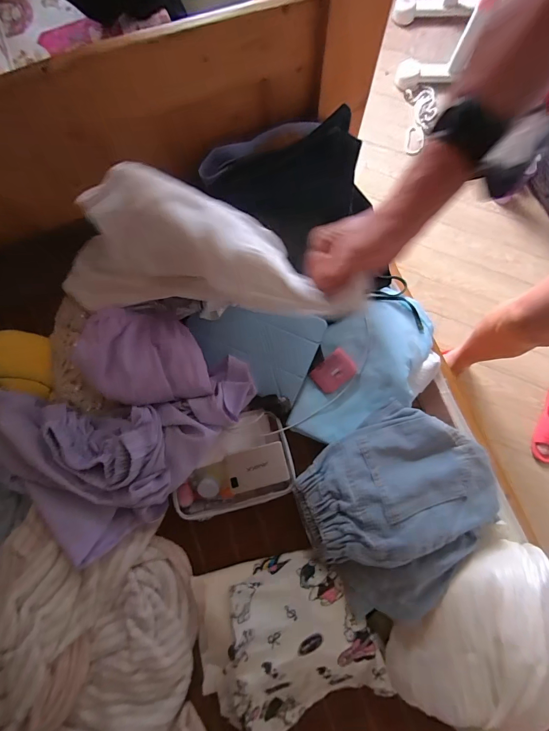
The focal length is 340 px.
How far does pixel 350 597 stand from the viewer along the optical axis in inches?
20.67

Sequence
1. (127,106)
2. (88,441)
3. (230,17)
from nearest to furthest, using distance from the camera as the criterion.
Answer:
1. (230,17)
2. (127,106)
3. (88,441)

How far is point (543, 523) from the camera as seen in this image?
1001 millimetres

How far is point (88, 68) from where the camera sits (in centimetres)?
43.3

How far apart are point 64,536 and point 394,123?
157.6 centimetres

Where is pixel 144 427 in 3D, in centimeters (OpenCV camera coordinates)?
(-21.8, 10.4, 56.7)

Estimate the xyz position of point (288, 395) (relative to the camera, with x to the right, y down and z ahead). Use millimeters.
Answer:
(25, 54, 612)

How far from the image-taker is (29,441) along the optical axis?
1.809ft

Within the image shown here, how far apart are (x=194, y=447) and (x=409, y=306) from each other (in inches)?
18.92

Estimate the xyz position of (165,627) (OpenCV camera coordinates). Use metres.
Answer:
(-0.184, 0.441, 0.567)

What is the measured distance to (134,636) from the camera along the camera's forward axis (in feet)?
1.810

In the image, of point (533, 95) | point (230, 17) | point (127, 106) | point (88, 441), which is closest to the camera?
point (533, 95)

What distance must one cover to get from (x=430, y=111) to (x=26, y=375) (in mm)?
1529

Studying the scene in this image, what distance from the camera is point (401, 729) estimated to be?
2.056 feet

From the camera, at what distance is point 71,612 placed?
543mm

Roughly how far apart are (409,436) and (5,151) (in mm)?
748

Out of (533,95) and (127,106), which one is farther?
(127,106)

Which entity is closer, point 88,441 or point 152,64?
point 152,64

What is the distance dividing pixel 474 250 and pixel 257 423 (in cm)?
102.2

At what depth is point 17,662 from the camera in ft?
1.608

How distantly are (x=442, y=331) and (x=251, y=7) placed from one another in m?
0.941

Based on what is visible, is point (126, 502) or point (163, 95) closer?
point (163, 95)

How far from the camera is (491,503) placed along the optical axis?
0.545 metres
